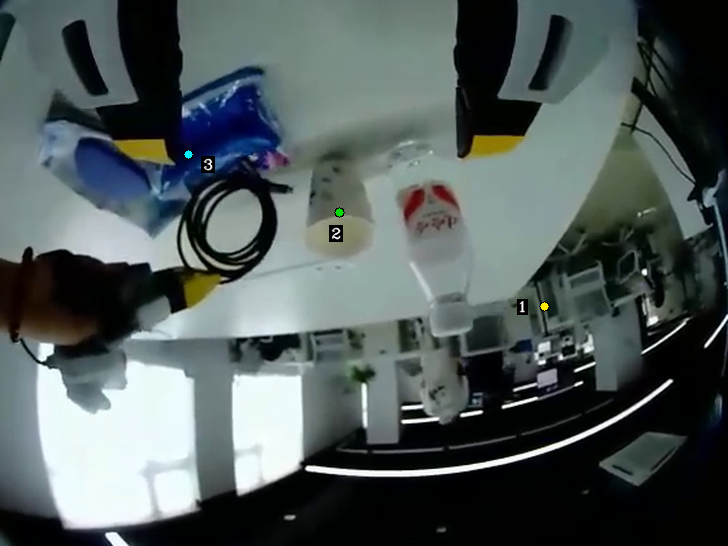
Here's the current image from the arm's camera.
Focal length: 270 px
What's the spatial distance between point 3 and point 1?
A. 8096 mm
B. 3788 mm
B
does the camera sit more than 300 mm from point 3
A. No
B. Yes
A
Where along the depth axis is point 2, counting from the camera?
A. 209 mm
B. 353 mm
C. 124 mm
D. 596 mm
A
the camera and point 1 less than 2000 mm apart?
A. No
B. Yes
A
